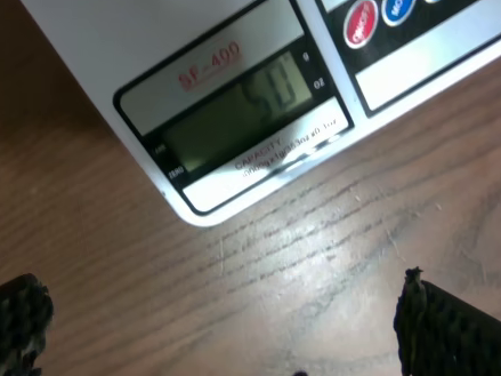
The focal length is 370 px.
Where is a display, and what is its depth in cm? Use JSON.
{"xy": [252, 109], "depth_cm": 13.0}
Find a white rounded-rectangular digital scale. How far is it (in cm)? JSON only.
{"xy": [244, 65], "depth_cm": 12.5}
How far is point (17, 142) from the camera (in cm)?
14.7
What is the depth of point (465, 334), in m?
0.073
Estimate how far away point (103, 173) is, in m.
0.153
